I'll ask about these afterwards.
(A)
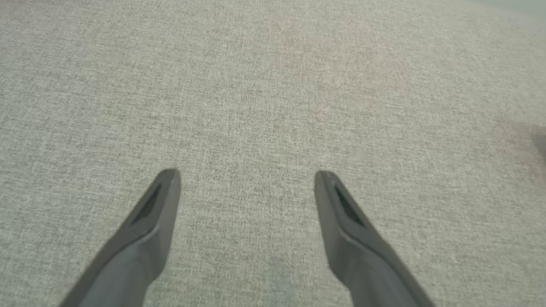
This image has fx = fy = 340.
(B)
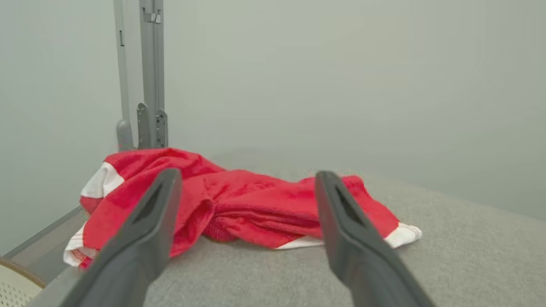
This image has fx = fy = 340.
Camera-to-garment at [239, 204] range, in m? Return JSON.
{"estimate_m": 0.324}
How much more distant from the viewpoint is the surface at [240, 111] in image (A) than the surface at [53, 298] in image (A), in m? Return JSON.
{"estimate_m": 0.070}
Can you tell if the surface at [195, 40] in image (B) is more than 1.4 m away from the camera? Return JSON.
{"estimate": false}
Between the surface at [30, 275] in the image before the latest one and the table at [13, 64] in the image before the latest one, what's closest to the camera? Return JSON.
{"estimate": "surface at [30, 275] in the image before the latest one"}
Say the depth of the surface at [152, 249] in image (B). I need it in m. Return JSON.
{"estimate_m": 0.078}
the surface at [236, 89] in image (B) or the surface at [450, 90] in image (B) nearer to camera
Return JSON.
{"estimate": "surface at [450, 90] in image (B)"}
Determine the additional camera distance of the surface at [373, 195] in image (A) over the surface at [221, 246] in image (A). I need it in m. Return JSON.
{"estimate_m": 0.031}
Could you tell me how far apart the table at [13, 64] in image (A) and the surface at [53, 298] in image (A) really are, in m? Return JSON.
{"estimate_m": 0.132}
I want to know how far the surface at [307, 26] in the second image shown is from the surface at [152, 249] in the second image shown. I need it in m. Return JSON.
{"estimate_m": 0.729}
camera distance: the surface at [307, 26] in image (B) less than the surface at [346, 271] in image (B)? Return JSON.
{"estimate": false}
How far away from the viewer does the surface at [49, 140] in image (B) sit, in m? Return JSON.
{"estimate_m": 0.627}
